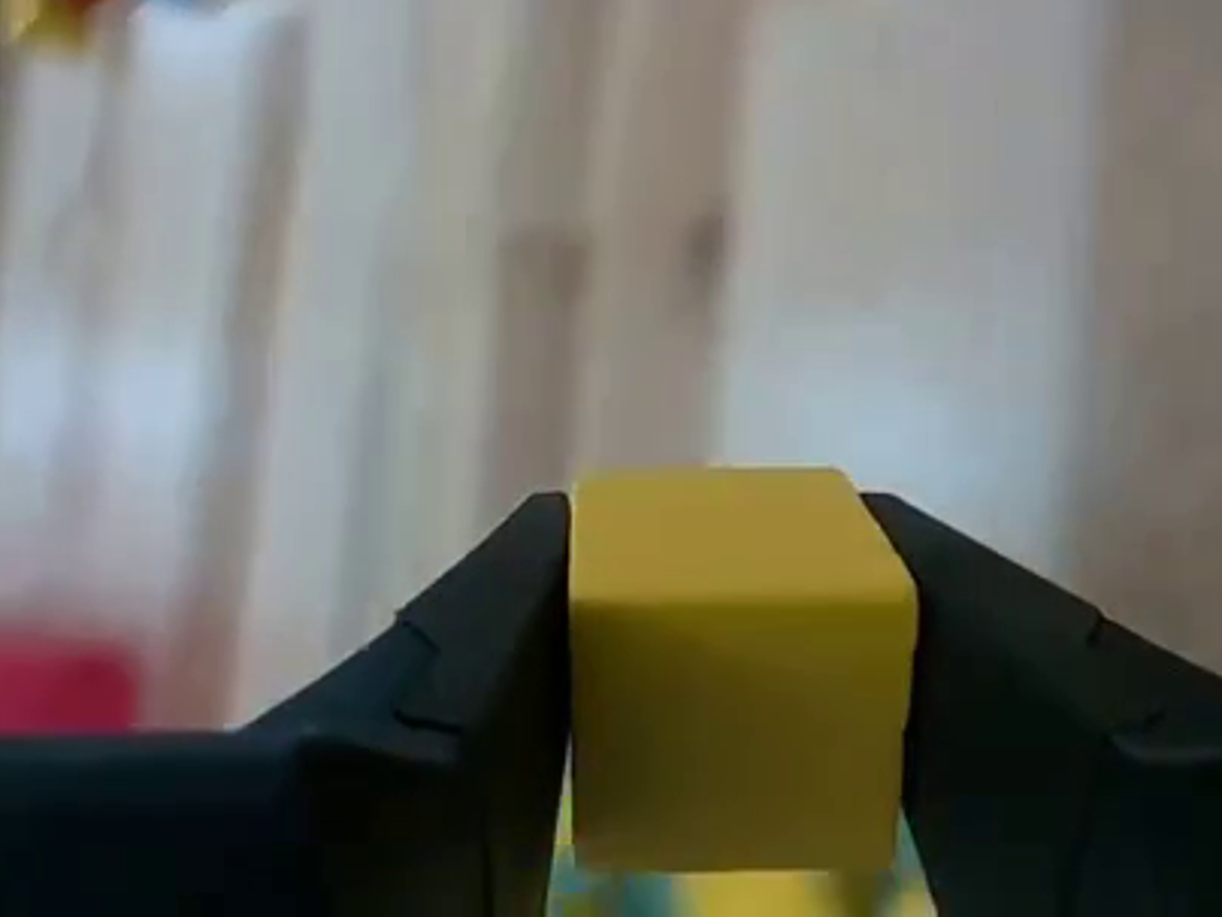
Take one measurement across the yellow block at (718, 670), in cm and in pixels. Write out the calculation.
Physical span ~ 2.8 cm
Edges: (573, 670), (908, 670)
Span in pixels = 908 - 573 = 335 px
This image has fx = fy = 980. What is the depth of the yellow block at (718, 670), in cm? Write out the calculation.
Distance = focal length * physical span / span in pixels = 980 * 2.8 / 335 = 8.2 cm
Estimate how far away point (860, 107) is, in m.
0.248
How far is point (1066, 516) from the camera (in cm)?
21.6
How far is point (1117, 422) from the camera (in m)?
0.213
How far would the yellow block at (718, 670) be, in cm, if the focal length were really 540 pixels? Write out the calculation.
Distance = focal length * physical span / span in pixels = 540 * 2.8 / 335 = 4.5 cm
